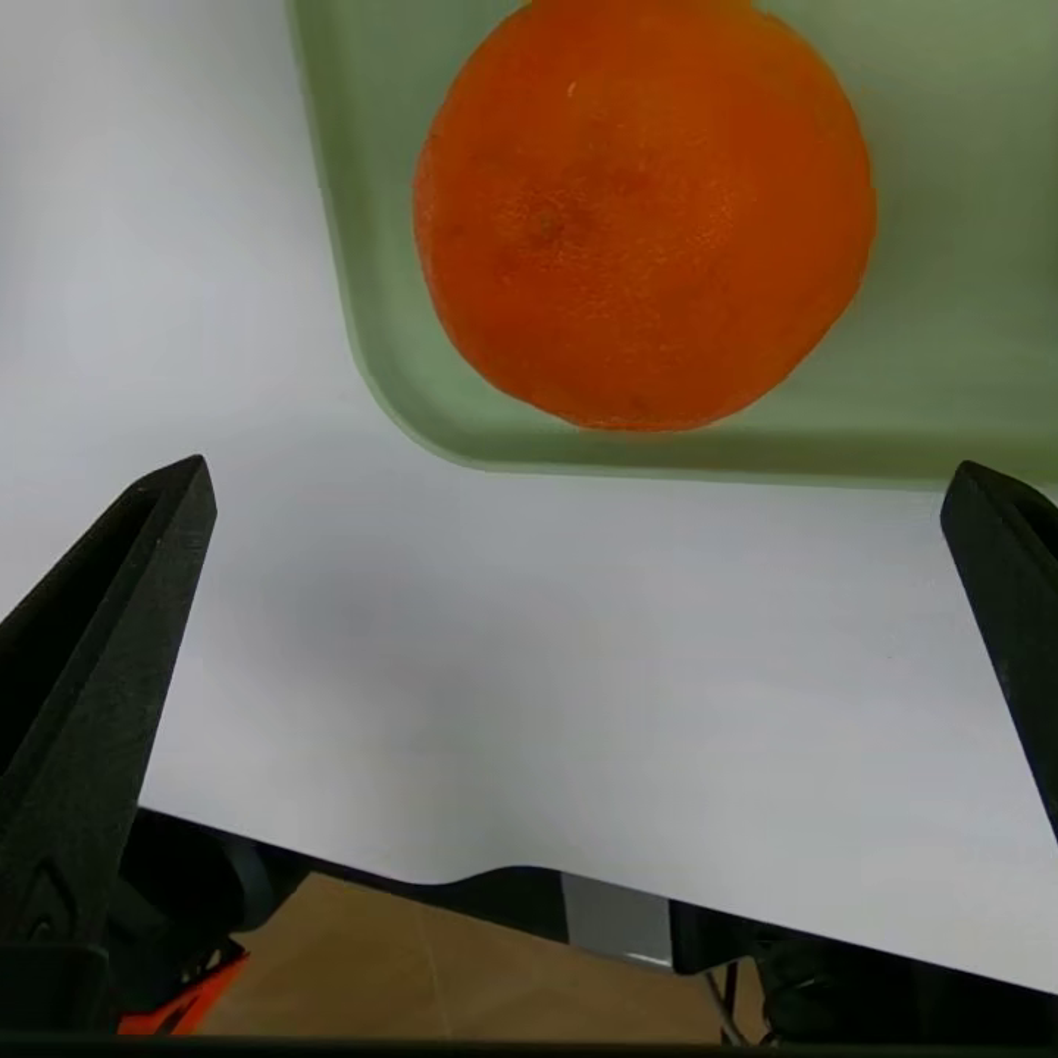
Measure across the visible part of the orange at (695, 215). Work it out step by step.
Actual span ≈ 7.1 cm
Edges: (415, 215), (875, 215)
Span in the image = 875 - 415 = 460 px
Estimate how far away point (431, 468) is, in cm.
25.6
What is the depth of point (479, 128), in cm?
13.9
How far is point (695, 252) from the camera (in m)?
0.130
